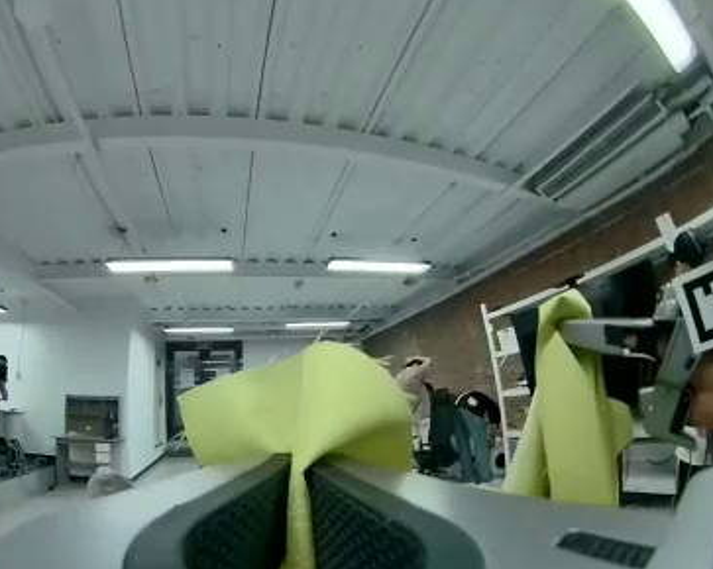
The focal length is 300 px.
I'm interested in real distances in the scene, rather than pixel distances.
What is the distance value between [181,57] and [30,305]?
4.881 m

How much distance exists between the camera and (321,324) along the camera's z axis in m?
4.935

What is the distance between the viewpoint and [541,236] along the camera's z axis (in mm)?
3383

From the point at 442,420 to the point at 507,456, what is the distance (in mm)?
812

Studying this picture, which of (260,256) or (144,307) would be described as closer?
(260,256)

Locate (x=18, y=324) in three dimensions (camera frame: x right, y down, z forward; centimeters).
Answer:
(-525.5, 52.0, 277.2)

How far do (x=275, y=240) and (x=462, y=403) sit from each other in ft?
8.713

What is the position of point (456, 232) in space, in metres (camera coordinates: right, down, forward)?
(1.171, -0.609, 3.479)

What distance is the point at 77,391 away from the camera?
2900 mm

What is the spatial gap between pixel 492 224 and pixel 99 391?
18.625 feet

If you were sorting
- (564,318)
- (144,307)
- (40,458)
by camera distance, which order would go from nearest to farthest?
(564,318) → (40,458) → (144,307)

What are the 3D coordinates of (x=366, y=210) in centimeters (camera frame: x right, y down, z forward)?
(10.4, -71.1, 287.2)

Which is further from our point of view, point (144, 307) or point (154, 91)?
point (144, 307)

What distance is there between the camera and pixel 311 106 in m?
1.707

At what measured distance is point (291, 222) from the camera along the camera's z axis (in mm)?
2841

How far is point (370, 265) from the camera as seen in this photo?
3147 mm

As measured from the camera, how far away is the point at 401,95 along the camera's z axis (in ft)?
5.682

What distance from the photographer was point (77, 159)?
145.8 centimetres

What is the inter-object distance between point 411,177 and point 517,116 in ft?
3.096

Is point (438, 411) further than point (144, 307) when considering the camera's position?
No

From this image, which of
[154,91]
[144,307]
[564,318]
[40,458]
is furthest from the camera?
[144,307]

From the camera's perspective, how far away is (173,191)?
6.794ft

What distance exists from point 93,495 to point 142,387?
142.94 inches
